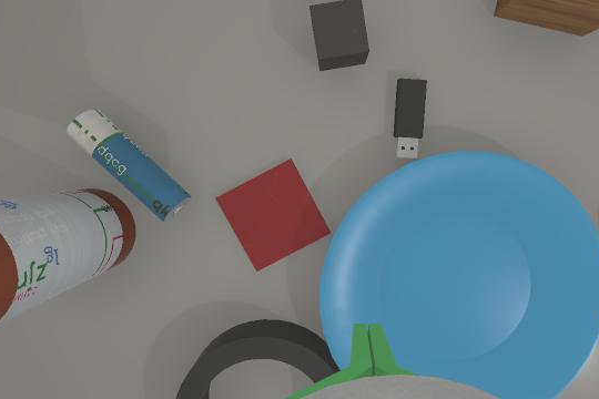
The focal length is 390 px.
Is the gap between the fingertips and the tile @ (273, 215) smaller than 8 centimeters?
no

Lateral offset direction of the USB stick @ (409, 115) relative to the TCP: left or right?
right

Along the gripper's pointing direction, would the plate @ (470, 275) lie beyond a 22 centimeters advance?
no

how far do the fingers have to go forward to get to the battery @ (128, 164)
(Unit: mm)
approximately 80 millimeters

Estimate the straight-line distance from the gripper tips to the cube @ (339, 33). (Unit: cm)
approximately 15.2 centimeters

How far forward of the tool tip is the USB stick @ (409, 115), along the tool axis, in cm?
approximately 9.7 centimeters

